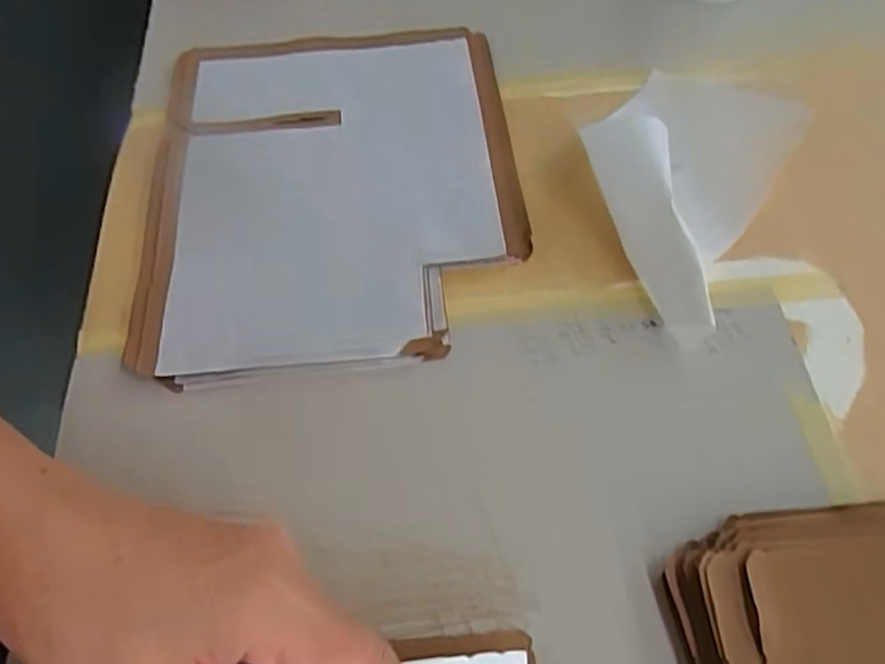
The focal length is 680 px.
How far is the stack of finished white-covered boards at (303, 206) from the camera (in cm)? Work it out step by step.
Opposite edges: (144, 231), (531, 231)
Real size ≈ 22.8 cm
Size in the image = 531 − 144 = 387 px
Distance from the camera = focal length × real size / size in the image = 680 × 22.8 / 387 = 40.1 cm
